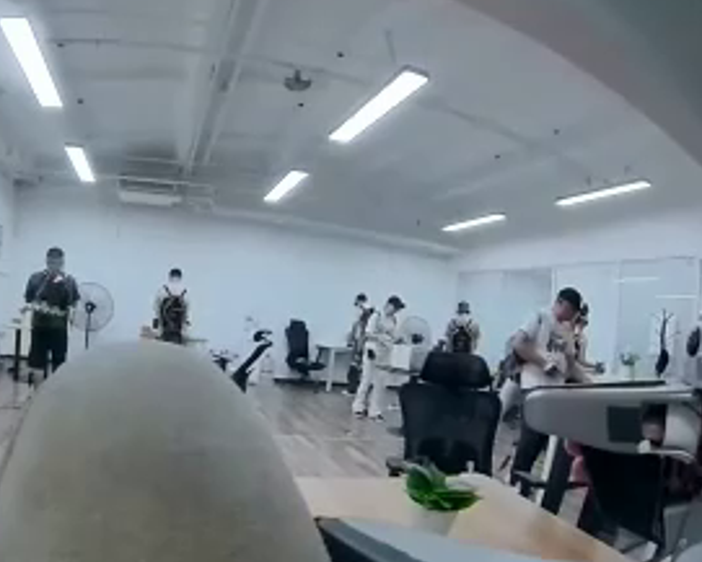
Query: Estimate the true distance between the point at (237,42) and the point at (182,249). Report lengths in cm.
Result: Straight line: 353.8 centimetres.
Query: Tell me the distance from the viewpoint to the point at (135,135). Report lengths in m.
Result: Roughly 4.433 metres from the viewpoint.
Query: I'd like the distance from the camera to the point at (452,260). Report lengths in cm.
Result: It's roughly 804.1 centimetres from the lens.
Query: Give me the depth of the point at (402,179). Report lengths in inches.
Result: I'd estimate 269.3 inches.
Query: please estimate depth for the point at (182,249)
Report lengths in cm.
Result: Roughly 572.3 centimetres.
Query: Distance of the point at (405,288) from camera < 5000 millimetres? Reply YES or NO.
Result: NO
